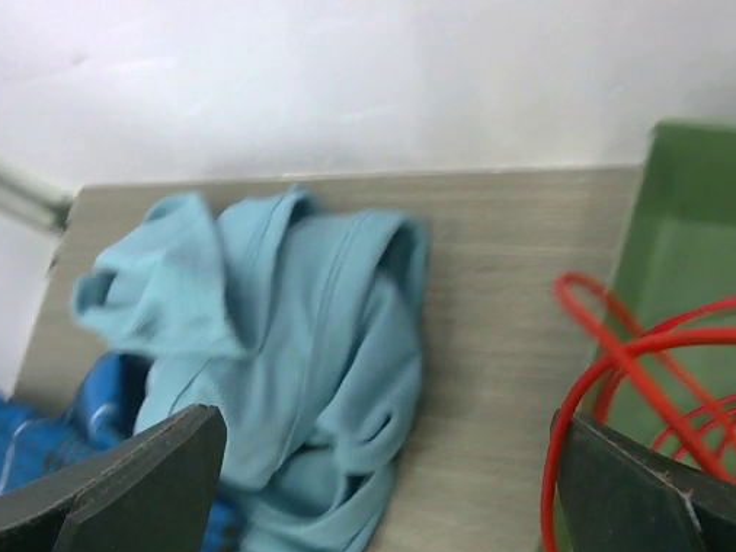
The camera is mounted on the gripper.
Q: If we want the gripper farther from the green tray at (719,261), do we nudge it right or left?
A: left
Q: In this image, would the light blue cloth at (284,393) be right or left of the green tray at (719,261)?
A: left
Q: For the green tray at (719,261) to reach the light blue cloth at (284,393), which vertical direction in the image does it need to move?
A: down
